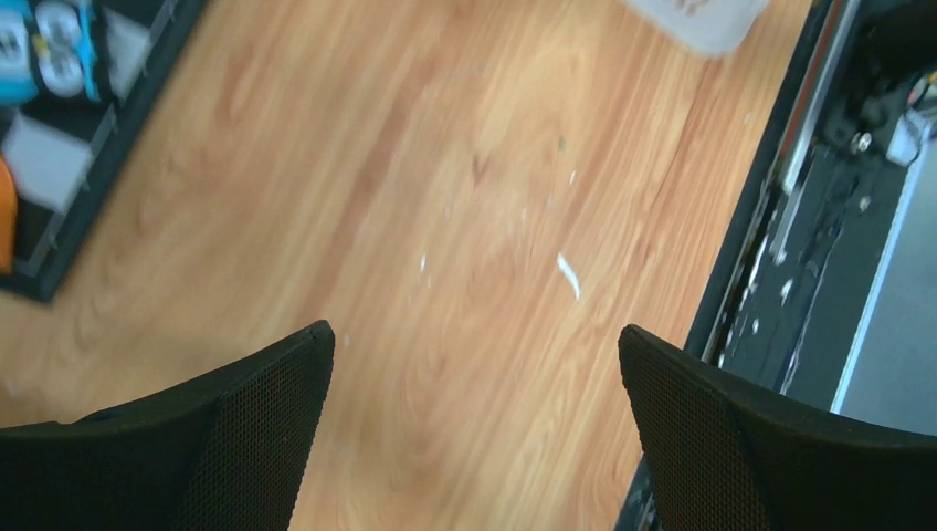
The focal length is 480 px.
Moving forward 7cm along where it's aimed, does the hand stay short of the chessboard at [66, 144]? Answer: Yes
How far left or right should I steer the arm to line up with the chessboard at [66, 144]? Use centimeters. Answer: Left by 22.4cm
